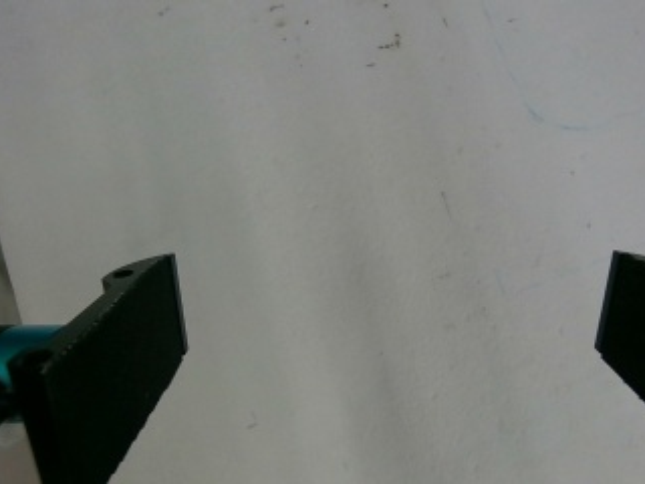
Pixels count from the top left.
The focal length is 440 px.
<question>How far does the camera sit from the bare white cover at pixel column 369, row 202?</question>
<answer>roughly 24.3 cm</answer>
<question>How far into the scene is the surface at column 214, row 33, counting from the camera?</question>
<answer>roughly 25.4 cm</answer>
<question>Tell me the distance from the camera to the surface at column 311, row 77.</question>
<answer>roughly 25.0 cm</answer>
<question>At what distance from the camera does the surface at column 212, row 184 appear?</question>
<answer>roughly 24.6 cm</answer>
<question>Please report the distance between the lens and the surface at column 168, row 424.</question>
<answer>roughly 23.4 cm</answer>
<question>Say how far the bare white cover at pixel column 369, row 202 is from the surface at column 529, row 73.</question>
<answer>roughly 12.1 cm</answer>
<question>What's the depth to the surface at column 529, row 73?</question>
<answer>roughly 24.8 cm</answer>
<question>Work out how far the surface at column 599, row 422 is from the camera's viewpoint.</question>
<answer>roughly 23.0 cm</answer>
